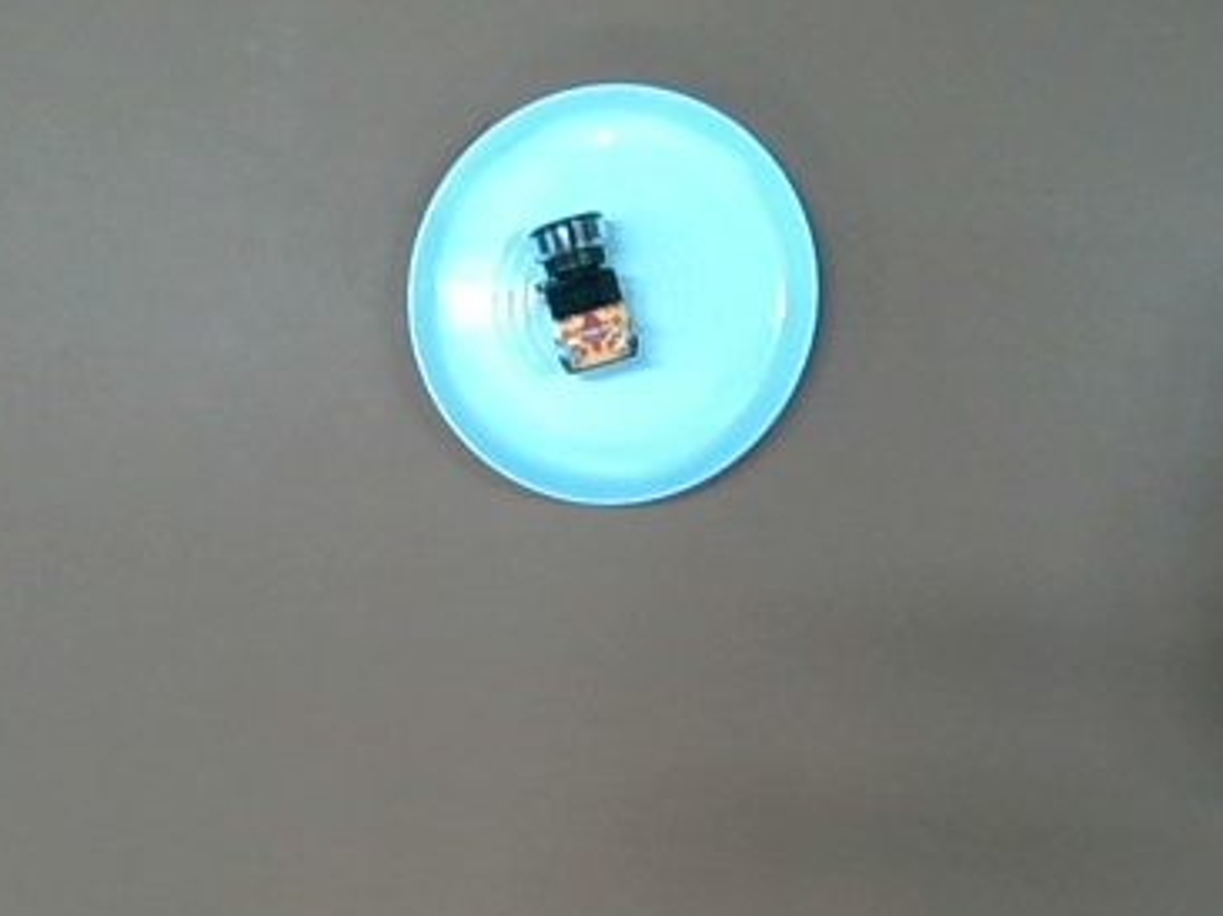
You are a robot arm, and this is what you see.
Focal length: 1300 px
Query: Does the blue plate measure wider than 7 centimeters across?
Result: yes
